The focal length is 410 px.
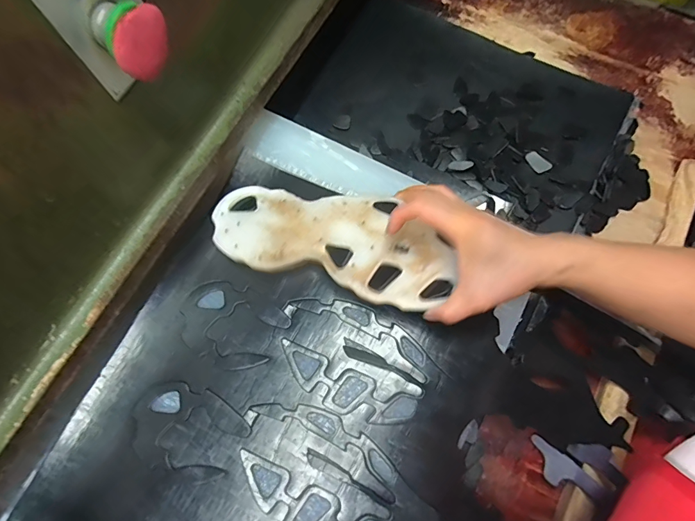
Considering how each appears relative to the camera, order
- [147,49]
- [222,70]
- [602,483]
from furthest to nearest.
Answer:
[222,70], [602,483], [147,49]

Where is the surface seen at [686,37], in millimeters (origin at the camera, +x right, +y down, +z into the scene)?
(452, -297, 546)

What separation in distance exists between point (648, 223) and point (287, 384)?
439 mm

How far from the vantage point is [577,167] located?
483 millimetres

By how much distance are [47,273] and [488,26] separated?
0.59 m

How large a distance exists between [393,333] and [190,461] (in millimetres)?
210

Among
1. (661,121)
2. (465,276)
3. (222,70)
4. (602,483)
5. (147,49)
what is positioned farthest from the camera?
(661,121)

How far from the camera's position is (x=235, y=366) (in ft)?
1.24

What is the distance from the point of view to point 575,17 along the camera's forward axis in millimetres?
563

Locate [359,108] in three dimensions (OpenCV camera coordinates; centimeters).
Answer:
(1.5, -19.2, 52.0)

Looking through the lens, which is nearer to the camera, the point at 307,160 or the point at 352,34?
the point at 307,160

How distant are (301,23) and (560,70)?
0.34 m

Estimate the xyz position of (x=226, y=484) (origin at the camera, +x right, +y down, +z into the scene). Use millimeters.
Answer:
(-103, 190, 348)

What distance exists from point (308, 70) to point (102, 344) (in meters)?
0.41

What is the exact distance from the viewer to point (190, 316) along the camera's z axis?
39.5 cm

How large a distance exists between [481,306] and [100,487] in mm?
354

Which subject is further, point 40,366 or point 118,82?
point 40,366

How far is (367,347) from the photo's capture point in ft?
1.26

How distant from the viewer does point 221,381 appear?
375 mm

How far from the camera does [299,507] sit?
342mm

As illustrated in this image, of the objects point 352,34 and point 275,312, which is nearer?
point 275,312

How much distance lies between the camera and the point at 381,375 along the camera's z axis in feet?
1.22

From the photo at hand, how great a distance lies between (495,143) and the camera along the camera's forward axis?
0.49 m
